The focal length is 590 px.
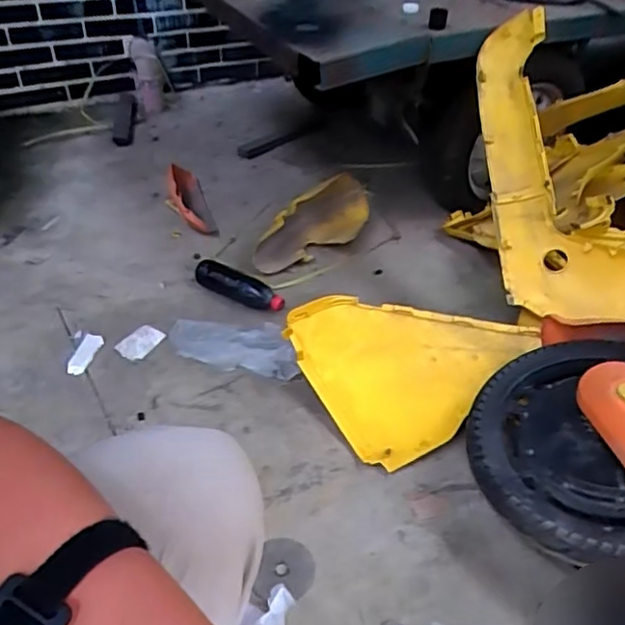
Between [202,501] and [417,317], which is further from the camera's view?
[417,317]

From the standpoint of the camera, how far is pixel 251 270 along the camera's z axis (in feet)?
4.456

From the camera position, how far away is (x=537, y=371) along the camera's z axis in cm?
97.1

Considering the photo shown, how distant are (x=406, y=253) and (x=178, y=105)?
40.45 inches

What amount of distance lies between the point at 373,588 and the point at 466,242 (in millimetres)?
888

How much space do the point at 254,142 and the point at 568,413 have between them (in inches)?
54.17

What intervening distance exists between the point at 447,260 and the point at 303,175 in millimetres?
565

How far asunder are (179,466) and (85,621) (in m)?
0.146

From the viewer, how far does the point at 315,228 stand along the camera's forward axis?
1417mm

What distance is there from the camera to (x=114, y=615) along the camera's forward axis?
0.862 ft

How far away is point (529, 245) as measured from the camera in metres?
1.100

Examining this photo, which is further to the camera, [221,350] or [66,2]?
[66,2]

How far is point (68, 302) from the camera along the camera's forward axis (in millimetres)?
1302

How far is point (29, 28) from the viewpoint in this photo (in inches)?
64.39

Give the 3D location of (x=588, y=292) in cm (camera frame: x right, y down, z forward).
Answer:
(49.1, -3.5, 105.3)

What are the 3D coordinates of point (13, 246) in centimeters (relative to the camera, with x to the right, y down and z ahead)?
(-71.0, -15.7, 140.5)

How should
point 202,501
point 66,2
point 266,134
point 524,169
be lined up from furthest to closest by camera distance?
point 266,134 > point 66,2 > point 524,169 > point 202,501

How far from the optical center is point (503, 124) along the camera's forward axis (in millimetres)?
1131

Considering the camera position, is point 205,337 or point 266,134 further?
point 266,134

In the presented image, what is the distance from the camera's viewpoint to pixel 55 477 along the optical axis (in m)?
0.331

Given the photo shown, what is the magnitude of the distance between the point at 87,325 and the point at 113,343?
93mm

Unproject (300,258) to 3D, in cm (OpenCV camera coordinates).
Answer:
(-2.8, -12.4, 137.7)

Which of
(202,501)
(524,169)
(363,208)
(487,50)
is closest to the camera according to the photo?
(202,501)
